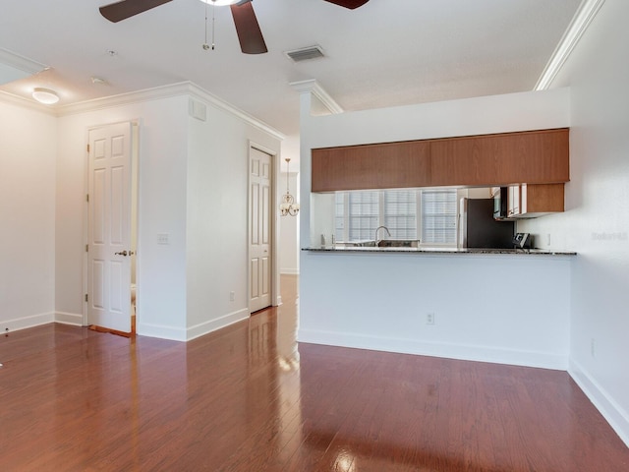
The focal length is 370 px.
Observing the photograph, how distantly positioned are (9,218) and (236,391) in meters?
3.82

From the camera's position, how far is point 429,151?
3.69 metres

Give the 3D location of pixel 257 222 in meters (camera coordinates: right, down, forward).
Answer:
(-0.87, -0.20, 5.66)

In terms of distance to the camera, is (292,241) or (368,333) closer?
(368,333)

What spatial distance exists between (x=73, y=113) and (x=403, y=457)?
540 centimetres

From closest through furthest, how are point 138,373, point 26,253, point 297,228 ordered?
point 138,373, point 26,253, point 297,228

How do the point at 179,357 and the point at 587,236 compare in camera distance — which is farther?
the point at 179,357

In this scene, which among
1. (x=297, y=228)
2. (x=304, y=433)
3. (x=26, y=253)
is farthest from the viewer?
(x=297, y=228)

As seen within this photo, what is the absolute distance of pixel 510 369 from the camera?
3275mm

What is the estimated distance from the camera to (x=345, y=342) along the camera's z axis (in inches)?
155

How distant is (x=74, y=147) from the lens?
16.1 feet

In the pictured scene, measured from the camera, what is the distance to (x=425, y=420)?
2385 millimetres

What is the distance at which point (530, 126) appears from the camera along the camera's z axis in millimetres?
3379

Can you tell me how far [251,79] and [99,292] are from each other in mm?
3162

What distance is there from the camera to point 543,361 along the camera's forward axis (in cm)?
331

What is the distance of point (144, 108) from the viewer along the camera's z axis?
4391mm

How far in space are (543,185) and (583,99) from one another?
754mm

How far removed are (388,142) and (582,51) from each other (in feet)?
5.56

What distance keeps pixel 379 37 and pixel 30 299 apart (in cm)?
512

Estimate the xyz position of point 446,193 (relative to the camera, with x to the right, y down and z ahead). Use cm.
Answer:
(285, -92, 803)

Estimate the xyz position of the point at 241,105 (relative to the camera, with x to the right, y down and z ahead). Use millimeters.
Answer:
(-943, -1678, 4805)

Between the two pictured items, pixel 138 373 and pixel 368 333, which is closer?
pixel 138 373

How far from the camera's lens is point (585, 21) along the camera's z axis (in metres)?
2.79
